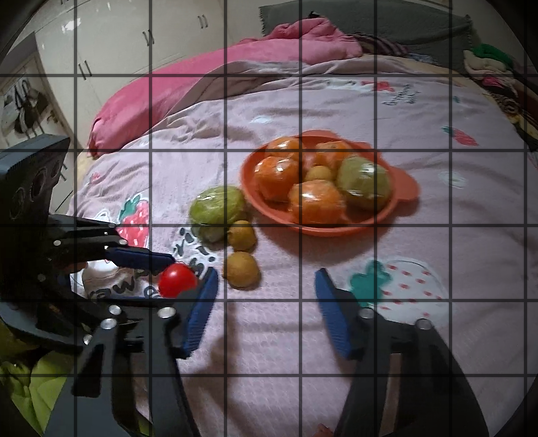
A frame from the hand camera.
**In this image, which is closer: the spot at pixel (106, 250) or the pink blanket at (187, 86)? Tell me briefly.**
Going with the spot at pixel (106, 250).

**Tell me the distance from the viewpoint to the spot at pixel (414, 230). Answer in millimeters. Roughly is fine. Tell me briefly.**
Somewhere near 129mm.

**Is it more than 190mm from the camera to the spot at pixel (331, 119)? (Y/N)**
Y.

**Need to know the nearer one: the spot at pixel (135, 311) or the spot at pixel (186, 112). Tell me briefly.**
The spot at pixel (135, 311) is closer to the camera.

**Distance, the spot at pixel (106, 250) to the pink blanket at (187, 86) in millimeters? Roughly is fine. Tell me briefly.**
I'd say 429mm.

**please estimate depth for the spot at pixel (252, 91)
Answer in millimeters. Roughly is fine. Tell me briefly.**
429mm, roughly.

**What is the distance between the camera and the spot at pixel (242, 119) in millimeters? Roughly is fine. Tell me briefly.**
I'd say 302mm.

